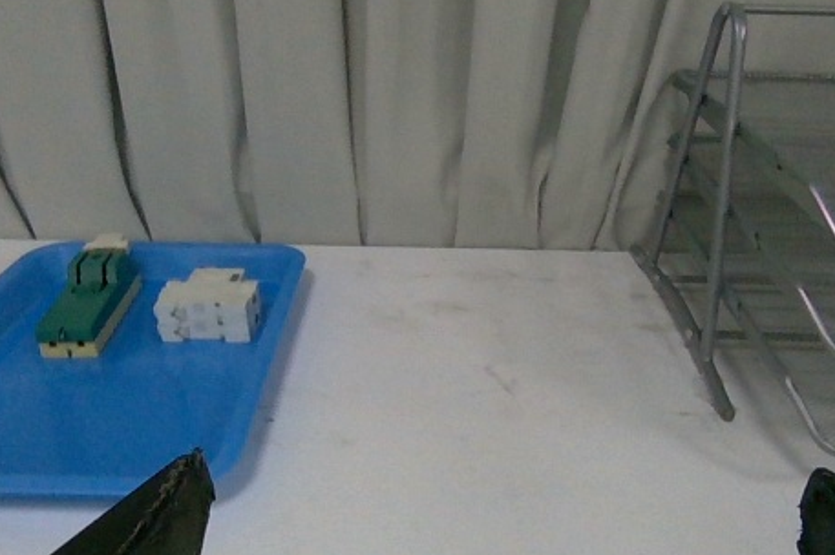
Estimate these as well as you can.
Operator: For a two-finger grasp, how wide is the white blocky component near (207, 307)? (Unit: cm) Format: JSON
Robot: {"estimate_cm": 8.3}
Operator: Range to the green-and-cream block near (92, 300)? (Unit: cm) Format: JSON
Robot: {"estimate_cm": 59.2}
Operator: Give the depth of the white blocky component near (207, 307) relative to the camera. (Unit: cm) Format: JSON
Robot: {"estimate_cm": 58.3}
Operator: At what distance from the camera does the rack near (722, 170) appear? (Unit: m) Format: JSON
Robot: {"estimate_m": 0.522}
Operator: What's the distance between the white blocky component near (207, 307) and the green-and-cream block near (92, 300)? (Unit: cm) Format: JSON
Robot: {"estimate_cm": 9.8}
